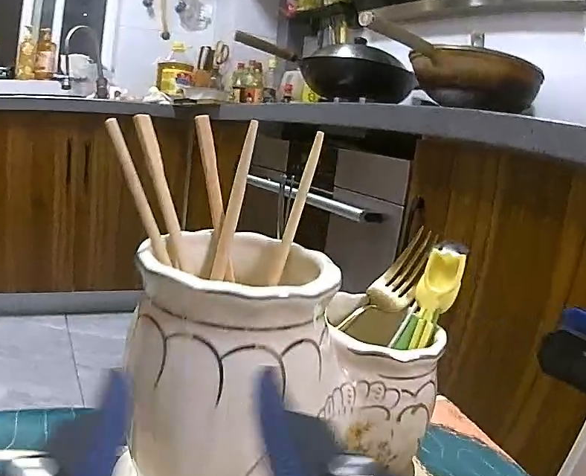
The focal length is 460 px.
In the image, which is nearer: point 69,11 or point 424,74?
point 424,74

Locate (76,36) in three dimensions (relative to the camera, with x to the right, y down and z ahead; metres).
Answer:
(-0.915, -0.932, 1.745)

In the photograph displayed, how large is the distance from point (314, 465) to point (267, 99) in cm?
185.2

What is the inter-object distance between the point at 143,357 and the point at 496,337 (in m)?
0.54

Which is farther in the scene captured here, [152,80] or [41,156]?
[152,80]

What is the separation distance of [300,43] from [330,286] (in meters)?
1.96

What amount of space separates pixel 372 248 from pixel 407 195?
0.12 metres

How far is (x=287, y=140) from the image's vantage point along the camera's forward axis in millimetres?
1062

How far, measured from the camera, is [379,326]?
0.27 m

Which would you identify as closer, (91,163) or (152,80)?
(91,163)

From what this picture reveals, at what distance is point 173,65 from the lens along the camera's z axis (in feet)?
6.26

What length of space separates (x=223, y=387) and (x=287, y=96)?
5.914 feet

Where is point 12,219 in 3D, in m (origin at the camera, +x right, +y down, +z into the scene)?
(-0.932, -0.075, 1.331)

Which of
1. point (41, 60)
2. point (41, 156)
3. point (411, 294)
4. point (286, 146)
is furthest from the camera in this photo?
point (41, 60)

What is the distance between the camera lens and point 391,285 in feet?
0.92

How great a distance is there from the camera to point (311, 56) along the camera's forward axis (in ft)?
3.90

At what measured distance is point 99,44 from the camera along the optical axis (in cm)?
190.8

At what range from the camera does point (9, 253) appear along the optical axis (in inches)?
53.22

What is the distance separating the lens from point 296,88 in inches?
71.44

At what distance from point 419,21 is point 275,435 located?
5.155ft

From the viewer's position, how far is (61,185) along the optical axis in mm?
1400

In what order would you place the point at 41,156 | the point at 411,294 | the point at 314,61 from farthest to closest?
the point at 41,156, the point at 314,61, the point at 411,294

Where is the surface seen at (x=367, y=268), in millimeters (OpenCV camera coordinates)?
(135, 53, 815)
